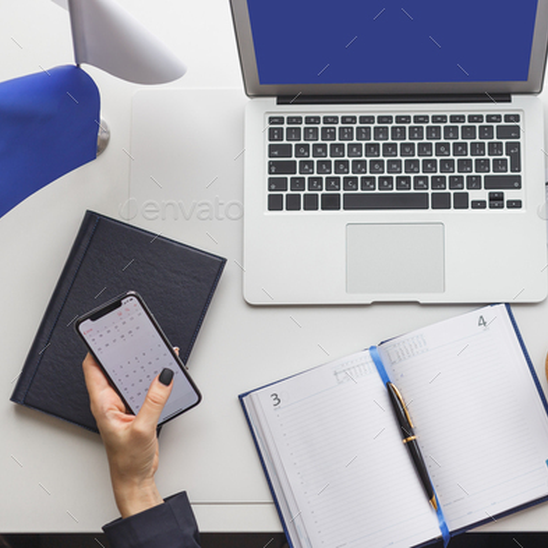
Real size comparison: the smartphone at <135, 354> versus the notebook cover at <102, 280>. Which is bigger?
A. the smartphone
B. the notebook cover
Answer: B.
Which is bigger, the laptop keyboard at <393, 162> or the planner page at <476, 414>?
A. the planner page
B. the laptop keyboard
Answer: B.
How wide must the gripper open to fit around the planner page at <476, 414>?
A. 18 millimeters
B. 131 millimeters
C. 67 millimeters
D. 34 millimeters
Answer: B.
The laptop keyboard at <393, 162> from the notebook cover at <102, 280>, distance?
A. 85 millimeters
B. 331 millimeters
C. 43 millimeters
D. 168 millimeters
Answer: B.
